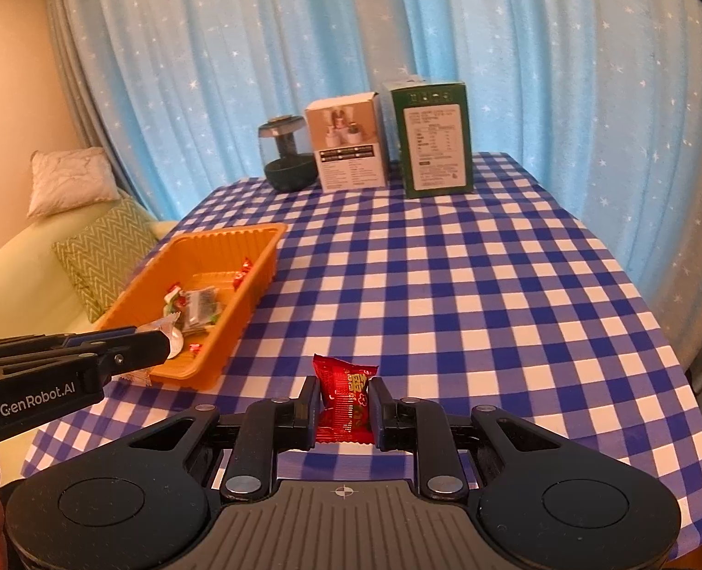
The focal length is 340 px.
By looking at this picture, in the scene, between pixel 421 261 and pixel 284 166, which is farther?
pixel 284 166

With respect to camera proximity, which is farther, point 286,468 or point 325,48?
point 325,48

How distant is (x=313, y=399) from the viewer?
0.107m

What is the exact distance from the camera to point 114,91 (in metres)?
1.031

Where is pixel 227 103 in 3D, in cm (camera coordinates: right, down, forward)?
(-39.8, -60.3, 96.6)

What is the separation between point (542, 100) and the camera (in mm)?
685

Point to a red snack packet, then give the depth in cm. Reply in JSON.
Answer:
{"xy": [344, 396], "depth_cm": 13.5}

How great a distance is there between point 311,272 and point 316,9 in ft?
2.526

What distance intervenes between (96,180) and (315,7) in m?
1.113

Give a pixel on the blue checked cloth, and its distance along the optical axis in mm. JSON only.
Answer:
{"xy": [482, 307], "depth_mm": 364}

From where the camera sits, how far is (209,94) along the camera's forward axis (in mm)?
959

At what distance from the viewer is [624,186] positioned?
0.666 m

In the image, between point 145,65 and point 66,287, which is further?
point 66,287

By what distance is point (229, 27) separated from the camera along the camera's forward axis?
2.547 ft

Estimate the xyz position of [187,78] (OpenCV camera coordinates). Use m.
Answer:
(-0.544, -0.710, 0.916)

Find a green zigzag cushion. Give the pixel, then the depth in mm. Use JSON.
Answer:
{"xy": [103, 251], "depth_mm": 1071}

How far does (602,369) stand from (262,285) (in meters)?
0.411

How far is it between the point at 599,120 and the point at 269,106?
919 mm

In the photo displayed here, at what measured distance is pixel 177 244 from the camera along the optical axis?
50.7 cm

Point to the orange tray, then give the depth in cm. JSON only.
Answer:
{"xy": [234, 242], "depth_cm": 49.3}

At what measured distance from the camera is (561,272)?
15.05 inches
